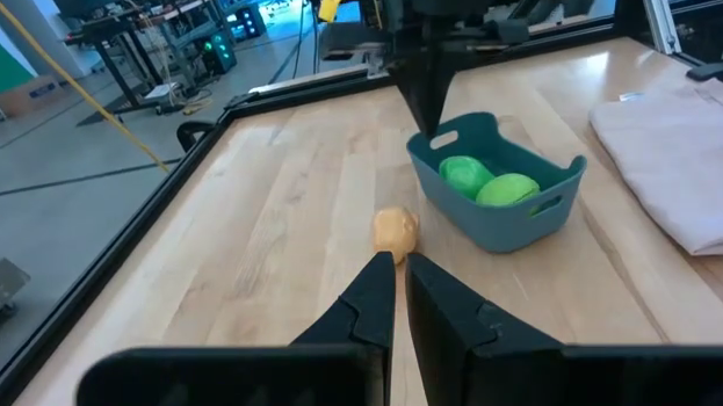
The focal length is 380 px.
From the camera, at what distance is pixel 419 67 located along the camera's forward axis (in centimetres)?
32.2

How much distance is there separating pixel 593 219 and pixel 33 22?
236.29 inches

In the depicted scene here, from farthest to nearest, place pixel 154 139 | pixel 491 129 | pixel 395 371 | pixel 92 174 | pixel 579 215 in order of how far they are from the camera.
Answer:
pixel 154 139
pixel 92 174
pixel 491 129
pixel 579 215
pixel 395 371

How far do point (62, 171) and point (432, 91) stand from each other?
404.4 cm

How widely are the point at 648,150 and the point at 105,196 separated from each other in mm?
3129

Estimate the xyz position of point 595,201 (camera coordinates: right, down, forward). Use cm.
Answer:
(21.2, -0.2, 33.4)

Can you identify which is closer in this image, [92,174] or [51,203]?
[51,203]

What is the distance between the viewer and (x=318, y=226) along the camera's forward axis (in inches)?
16.07

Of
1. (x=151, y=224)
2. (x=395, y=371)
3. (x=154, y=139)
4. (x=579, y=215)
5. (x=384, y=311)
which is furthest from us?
(x=154, y=139)

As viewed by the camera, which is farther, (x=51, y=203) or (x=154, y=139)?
(x=154, y=139)

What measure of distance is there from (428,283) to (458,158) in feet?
0.945

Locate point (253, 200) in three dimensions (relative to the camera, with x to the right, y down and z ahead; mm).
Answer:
(-139, -4, 486)

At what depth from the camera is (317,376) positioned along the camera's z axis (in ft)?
0.117

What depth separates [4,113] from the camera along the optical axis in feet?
16.664

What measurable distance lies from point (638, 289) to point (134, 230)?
53.2 centimetres

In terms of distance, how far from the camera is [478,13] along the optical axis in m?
0.284

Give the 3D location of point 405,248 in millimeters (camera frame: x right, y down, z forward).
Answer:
(38, 39, 319)

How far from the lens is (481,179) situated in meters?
0.337

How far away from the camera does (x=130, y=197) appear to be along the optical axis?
2.558 m

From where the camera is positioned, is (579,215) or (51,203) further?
(51,203)

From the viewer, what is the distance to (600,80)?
1.692 feet

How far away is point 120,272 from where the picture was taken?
431 mm

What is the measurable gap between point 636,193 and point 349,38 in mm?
278
